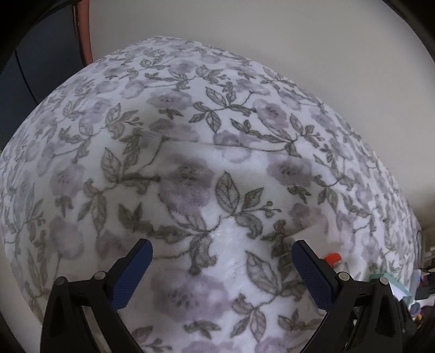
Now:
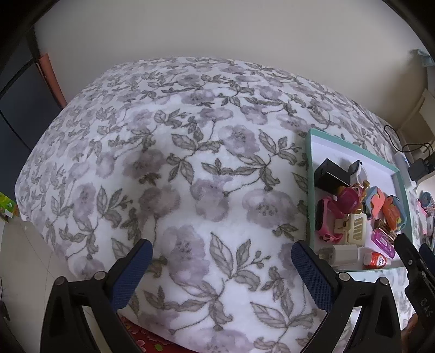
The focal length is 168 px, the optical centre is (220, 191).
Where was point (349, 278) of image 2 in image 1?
on the gripper
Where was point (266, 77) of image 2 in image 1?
[357, 152]
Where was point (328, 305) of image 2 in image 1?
on the gripper
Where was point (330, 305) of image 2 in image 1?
on the gripper
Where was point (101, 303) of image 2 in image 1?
on the gripper
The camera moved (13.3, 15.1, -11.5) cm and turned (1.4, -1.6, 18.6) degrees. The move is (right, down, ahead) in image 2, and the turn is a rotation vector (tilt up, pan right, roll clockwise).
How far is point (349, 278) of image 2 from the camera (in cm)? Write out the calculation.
Same point in image 1: it moves with the camera, so can't triangulate
Estimated depth ≈ 5.6 cm
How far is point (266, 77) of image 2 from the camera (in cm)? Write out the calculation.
Same point in image 1: (357, 152)
Lens distortion: too large to triangulate
Estimated depth ≈ 37.5 cm
